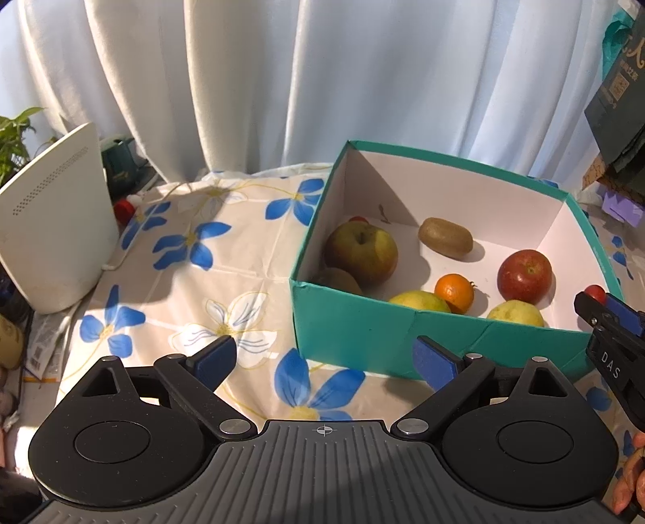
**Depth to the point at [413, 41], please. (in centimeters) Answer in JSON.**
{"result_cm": 33.4}

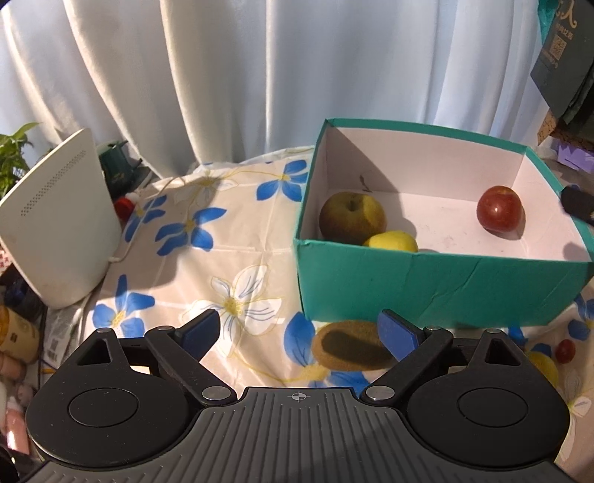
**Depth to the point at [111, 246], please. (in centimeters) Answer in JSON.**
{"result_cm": 33.1}

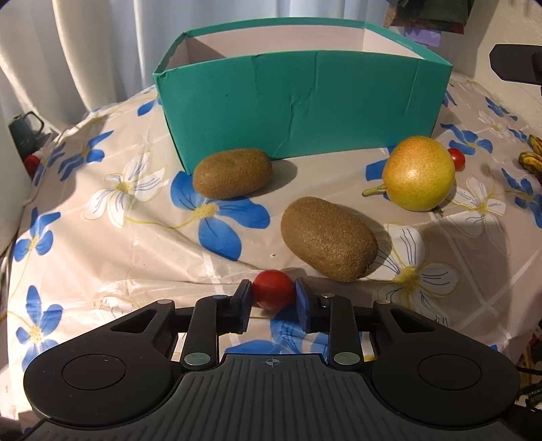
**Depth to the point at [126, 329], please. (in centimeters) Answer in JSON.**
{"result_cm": 7.4}

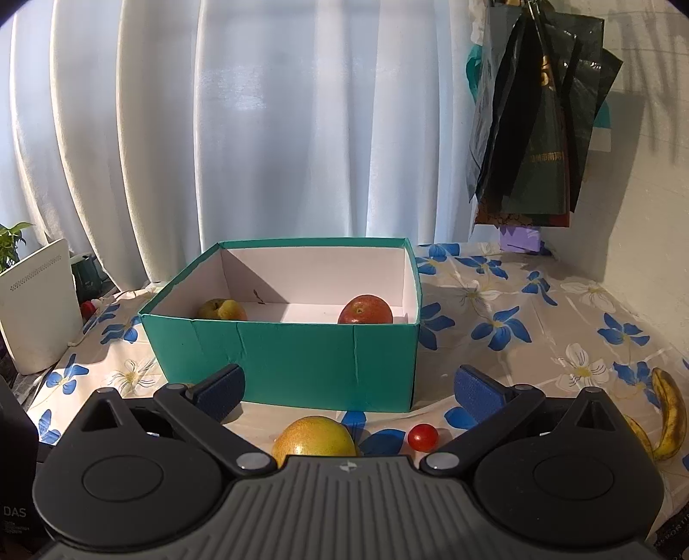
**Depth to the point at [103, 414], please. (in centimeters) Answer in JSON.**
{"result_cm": 6.5}

